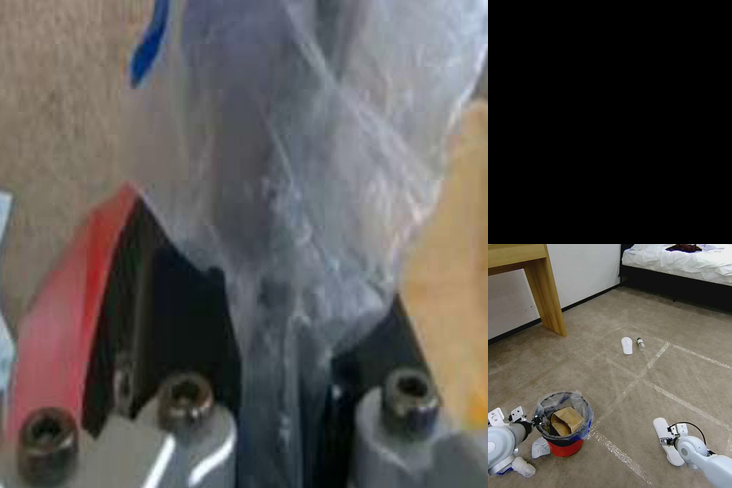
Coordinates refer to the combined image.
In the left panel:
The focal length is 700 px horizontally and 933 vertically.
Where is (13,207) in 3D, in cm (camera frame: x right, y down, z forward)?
(-13.4, -1.6, 39.3)

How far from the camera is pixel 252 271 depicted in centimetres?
10.6

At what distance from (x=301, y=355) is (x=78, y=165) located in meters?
0.33

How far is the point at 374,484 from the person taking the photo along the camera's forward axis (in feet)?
0.31

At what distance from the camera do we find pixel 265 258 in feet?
0.34

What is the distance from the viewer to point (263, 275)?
0.10m

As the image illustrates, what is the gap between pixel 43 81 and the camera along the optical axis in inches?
16.00

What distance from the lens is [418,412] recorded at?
3.70 inches

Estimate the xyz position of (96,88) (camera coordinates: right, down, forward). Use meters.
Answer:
(-0.091, -0.071, 0.419)

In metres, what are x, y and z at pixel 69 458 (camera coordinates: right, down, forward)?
(-0.022, 0.020, 0.087)

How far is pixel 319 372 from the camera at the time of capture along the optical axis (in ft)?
0.34

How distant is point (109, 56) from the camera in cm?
42.5

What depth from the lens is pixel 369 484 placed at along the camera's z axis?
3.75 inches

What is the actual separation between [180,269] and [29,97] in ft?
1.05
